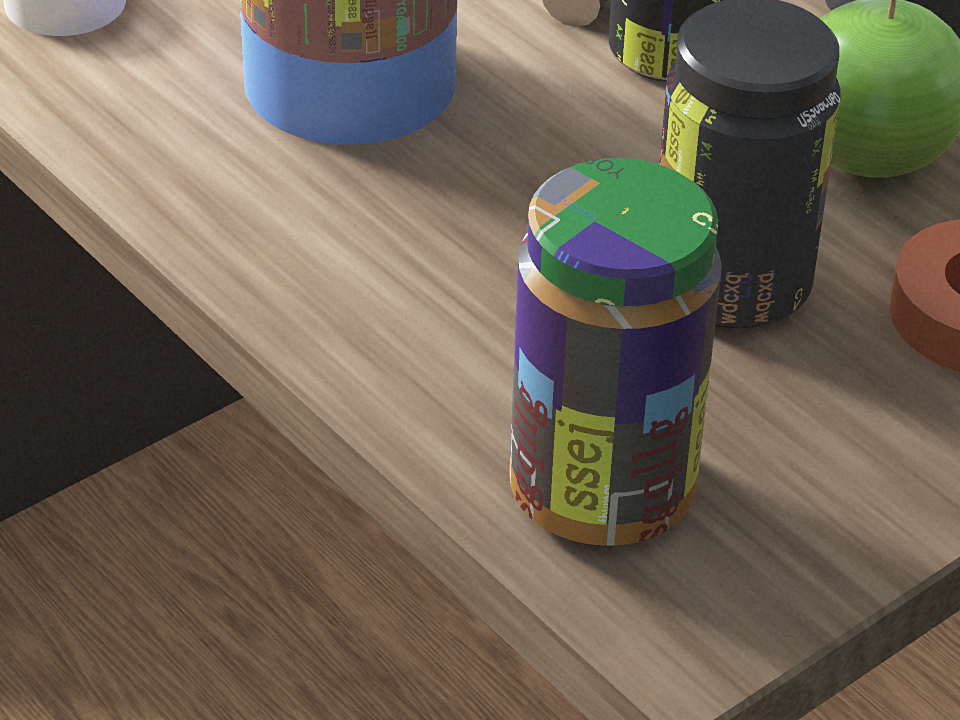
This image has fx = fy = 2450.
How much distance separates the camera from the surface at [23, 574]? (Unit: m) 2.00 metres
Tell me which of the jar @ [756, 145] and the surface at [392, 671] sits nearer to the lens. The jar @ [756, 145]
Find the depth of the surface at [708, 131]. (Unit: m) 0.85 metres
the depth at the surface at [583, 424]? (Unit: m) 0.78 metres
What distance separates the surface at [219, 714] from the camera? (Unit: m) 1.90 metres
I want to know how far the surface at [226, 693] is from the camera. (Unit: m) 1.91 metres
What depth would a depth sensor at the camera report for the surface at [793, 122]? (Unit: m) 0.85 metres
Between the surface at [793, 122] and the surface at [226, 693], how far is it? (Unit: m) 1.16 metres
